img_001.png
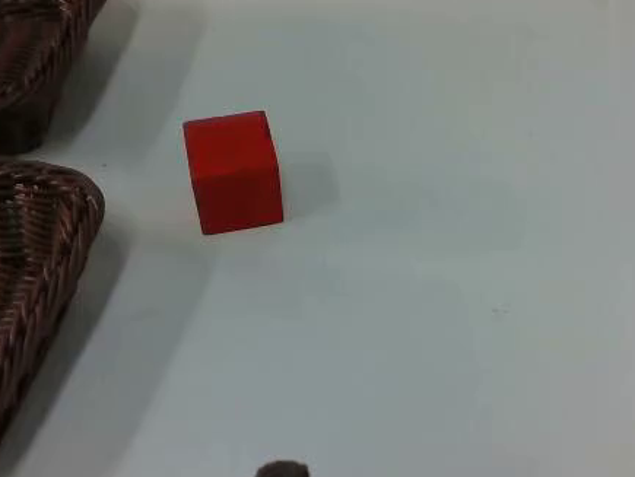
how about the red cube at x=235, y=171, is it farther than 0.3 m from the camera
yes
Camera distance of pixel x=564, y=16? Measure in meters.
roughly 0.665 m
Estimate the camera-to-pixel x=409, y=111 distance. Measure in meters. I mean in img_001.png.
roughly 0.600 m
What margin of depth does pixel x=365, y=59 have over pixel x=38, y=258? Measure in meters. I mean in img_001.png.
roughly 0.142 m
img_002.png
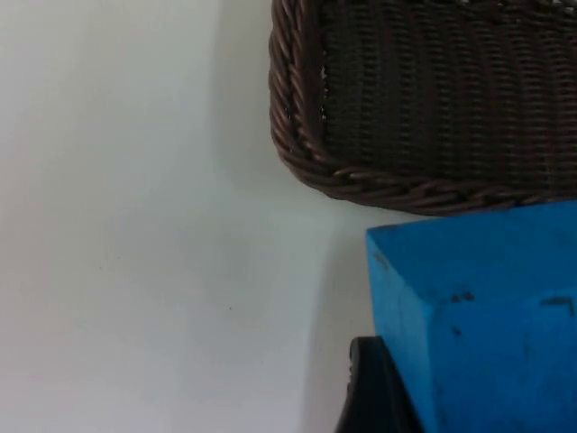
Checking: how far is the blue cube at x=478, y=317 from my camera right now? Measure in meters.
roughly 0.077 m
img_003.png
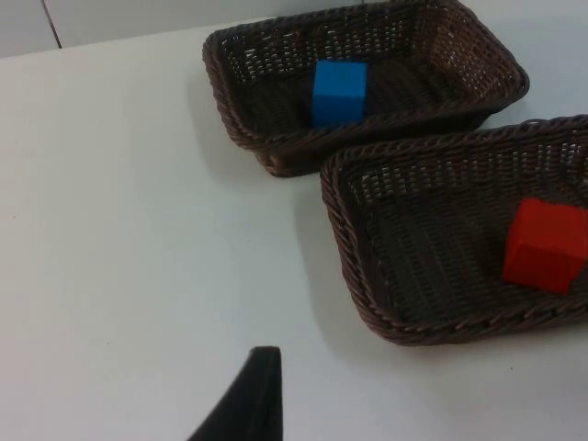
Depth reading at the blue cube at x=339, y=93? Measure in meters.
roughly 0.528 m
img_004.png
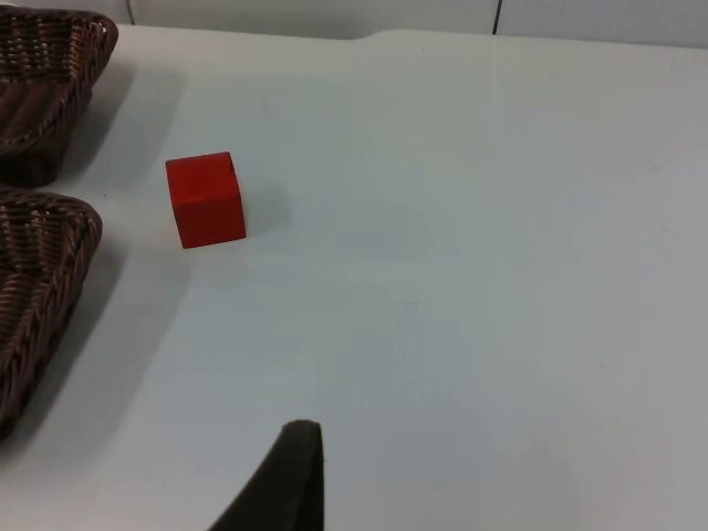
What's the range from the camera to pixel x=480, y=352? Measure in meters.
roughly 0.458 m
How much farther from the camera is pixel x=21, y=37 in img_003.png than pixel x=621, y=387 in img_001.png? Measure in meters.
0.234 m
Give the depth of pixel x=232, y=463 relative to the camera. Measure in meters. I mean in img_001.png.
roughly 0.425 m
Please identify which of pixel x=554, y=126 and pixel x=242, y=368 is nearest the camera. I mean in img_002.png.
pixel x=242, y=368
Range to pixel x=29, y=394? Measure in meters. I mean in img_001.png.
roughly 0.459 m
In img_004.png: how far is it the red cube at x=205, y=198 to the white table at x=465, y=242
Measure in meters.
roughly 0.200 m
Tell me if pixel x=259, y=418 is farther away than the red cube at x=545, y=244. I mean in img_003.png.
no
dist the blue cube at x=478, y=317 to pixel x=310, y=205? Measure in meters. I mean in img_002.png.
roughly 0.228 m
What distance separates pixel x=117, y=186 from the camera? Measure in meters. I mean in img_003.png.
roughly 0.547 m
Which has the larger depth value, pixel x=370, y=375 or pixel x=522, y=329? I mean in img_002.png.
pixel x=370, y=375
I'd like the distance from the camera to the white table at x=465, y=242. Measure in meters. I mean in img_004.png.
roughly 0.525 m
